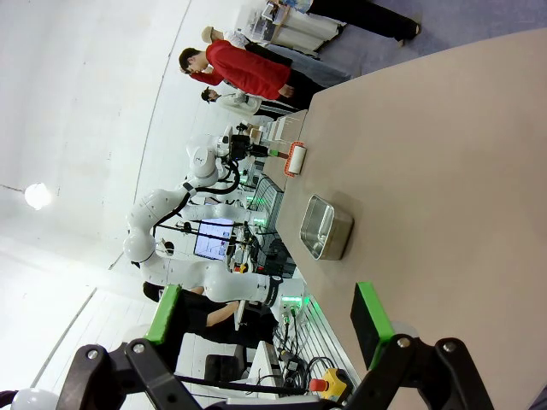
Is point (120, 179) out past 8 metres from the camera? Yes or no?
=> no
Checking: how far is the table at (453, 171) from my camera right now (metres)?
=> 0.40 metres
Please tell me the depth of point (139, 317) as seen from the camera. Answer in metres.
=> 3.31 metres
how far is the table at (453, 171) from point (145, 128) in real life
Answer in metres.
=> 4.41 metres
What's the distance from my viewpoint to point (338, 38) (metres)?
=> 3.87 metres
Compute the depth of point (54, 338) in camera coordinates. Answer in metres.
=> 2.45 metres
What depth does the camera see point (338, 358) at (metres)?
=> 0.84 metres
